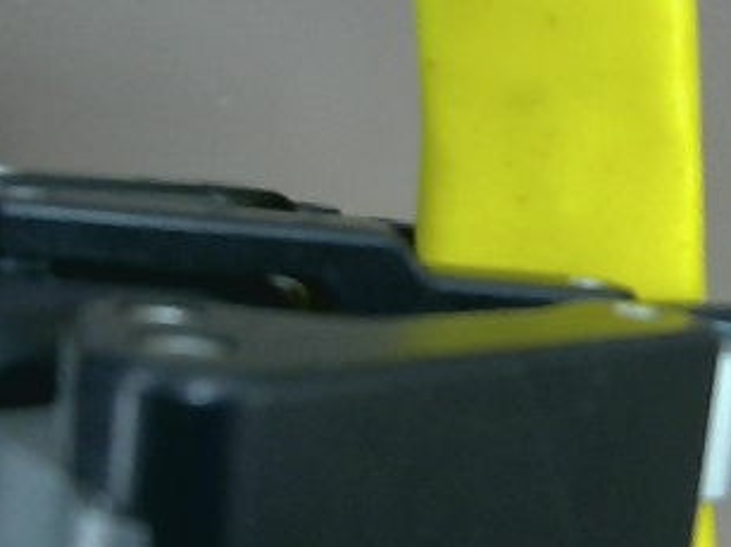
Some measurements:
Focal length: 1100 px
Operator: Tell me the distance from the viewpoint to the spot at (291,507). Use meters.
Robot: That's 0.078 m.
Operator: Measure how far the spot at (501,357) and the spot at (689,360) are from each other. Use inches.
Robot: Close to 1.0 in.
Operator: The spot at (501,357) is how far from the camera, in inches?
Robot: 3.5 in.
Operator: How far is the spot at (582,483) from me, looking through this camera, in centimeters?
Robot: The spot at (582,483) sits about 9.5 cm away.
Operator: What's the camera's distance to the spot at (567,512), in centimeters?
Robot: It's roughly 9.5 cm from the lens.
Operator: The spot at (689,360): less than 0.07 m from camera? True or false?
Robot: False.
